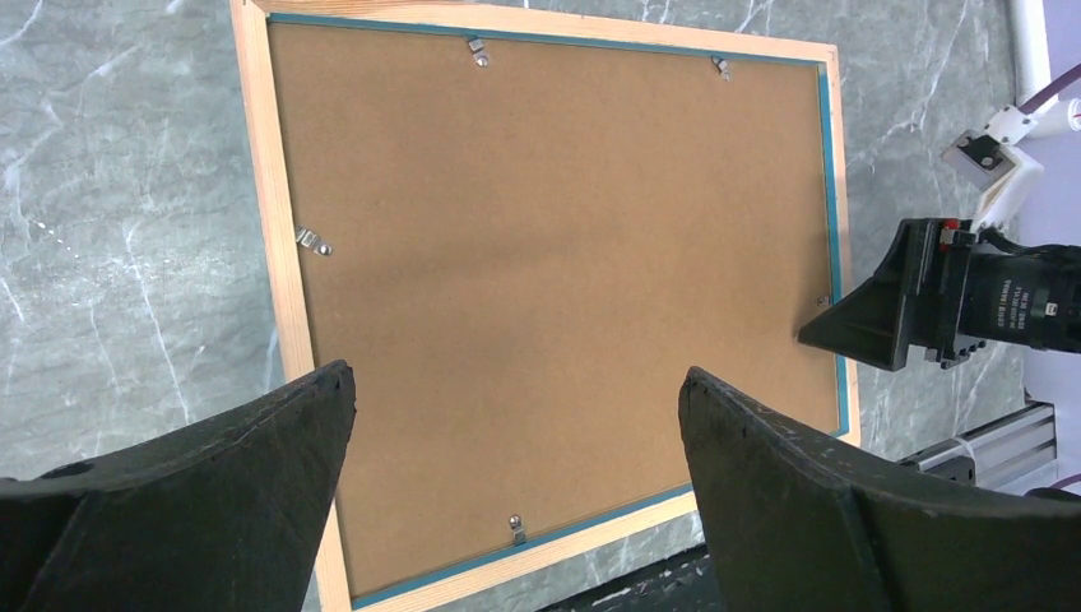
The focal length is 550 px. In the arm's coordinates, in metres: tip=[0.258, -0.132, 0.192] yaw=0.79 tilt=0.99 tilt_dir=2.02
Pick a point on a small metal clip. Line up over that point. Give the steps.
Small metal clip: pixel (309, 241)
Where the gripper would land: (383, 345)
Error right in the image ≈ -0.040 m
Error up in the image ≈ 0.055 m
Image right, in the arm's axes = (cos(yaw), sin(yaw)) = (cos(0.79), sin(0.79)) = (0.704, 0.710)
Image up, in the arm's axes = (-sin(yaw), cos(yaw)) = (-0.710, 0.704)
Move = error right × image right + error up × image up = -0.040 × (0.704, 0.710) + 0.055 × (-0.710, 0.704) = (-0.067, 0.010) m
New position = tip + move = (0.258, -0.132) + (-0.067, 0.010) = (0.191, -0.122) m
Distance to move = √((-0.067)² + 0.010²) = 0.068 m
Lined up to begin with (within 0.02 m)? 0.068 ≥ 0.02, so no
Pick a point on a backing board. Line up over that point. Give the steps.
Backing board: pixel (561, 198)
Where the gripper would land: (383, 345)
Error right in the image ≈ 0.106 m
Error up in the image ≈ 0.092 m
Image right, in the arm's axes = (cos(yaw), sin(yaw)) = (cos(0.79), sin(0.79)) = (0.704, 0.710)
Image up, in the arm's axes = (-sin(yaw), cos(yaw)) = (-0.710, 0.704)
Move = error right × image right + error up × image up = 0.106 × (0.704, 0.710) + 0.092 × (-0.710, 0.704) = (0.009, 0.140) m
New position = tip + move = (0.258, -0.132) + (0.009, 0.140) = (0.267, 0.008) m
Distance to move = √(0.009² + 0.140²) = 0.140 m
Lined up to begin with (within 0.02 m)? 0.140 ≥ 0.02, so no
